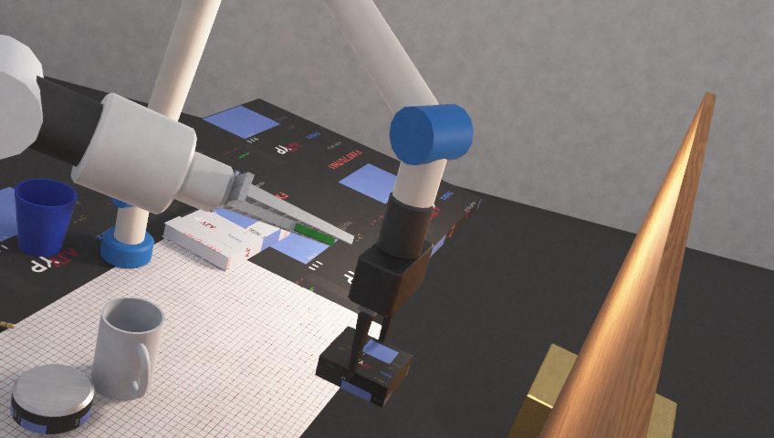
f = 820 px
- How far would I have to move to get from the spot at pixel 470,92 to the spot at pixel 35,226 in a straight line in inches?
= 124.6
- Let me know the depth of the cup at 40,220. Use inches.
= 44.5
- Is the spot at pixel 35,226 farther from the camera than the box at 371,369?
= Yes
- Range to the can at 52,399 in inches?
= 35.0
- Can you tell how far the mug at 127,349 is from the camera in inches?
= 36.7
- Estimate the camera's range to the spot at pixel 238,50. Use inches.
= 157.3
